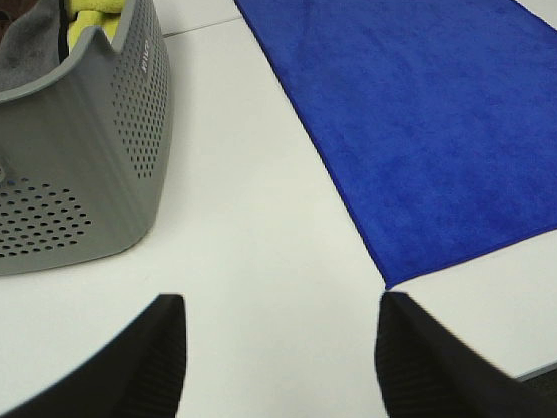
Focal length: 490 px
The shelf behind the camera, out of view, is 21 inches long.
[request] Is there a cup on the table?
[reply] No, there isn't.
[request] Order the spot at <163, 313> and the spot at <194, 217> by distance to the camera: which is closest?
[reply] spot at <163, 313>
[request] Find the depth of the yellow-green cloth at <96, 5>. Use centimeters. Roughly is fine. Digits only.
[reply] 55
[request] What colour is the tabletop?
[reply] The tabletop is white.
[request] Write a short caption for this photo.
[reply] A blue cloth lies flat on a white table near a grey basket holding some cloths.
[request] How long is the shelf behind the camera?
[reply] 21 inches
